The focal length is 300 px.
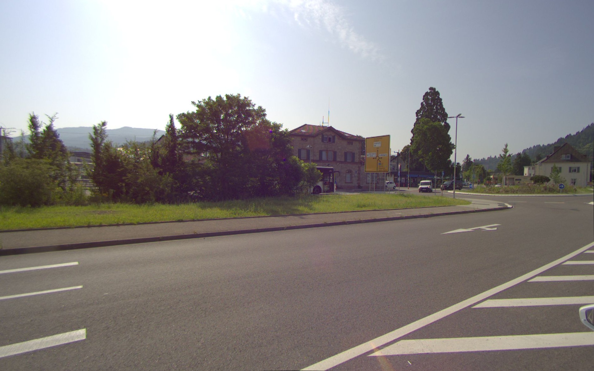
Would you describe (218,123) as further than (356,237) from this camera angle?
Yes

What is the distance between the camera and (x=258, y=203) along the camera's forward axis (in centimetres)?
1492

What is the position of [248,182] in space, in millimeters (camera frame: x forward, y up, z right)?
(23926, 358, -3960)

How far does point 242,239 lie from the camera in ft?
27.5

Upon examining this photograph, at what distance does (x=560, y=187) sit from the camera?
4092 cm

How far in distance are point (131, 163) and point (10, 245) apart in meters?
10.5

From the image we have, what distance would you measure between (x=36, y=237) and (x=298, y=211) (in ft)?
29.2

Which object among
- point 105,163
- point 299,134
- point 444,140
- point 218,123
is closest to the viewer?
point 105,163

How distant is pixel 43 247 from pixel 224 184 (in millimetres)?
13186

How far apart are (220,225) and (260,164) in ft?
38.9

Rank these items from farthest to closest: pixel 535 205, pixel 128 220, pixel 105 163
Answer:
1. pixel 535 205
2. pixel 105 163
3. pixel 128 220

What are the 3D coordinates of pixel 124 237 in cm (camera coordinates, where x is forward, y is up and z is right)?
(789, -123, -452)

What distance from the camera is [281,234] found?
899 cm

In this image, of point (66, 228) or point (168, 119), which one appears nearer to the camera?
point (66, 228)

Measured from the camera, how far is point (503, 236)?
30.3 ft

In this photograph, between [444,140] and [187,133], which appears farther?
[444,140]

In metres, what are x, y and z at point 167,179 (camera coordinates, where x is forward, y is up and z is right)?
(15.06, 0.39, -6.51)

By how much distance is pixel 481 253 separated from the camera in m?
6.82

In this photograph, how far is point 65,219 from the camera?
9.07 m

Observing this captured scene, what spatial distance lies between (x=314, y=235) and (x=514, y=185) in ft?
144

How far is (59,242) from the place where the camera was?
7.09 metres

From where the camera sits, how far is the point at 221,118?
18.3 metres

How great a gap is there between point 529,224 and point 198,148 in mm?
17503
